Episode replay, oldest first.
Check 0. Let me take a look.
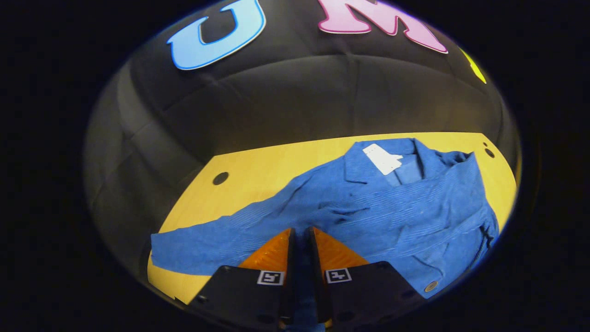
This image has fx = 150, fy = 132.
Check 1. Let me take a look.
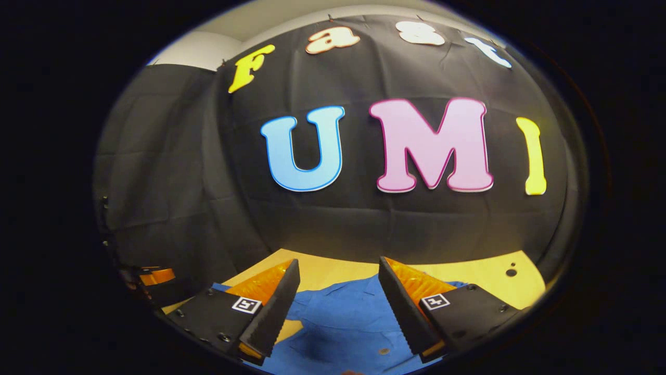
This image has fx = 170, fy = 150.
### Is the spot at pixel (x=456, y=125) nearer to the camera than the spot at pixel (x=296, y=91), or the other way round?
Going with the spot at pixel (x=456, y=125).

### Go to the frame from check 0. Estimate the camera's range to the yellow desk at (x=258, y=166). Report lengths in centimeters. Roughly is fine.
Around 37 centimeters.

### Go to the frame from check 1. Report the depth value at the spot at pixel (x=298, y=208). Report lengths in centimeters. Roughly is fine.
63 centimeters.

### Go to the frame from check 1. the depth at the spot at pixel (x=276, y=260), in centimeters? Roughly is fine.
The spot at pixel (x=276, y=260) sits about 65 centimeters away.

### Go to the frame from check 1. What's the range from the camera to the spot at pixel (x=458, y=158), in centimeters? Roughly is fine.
About 37 centimeters from the camera.

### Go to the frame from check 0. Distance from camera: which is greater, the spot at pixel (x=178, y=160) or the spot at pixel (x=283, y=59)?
That would be the spot at pixel (x=178, y=160).

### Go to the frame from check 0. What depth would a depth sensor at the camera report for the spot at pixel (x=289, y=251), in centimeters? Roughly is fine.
Maybe 10 centimeters.

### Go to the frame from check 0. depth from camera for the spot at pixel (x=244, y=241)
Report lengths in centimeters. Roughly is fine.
19 centimeters.

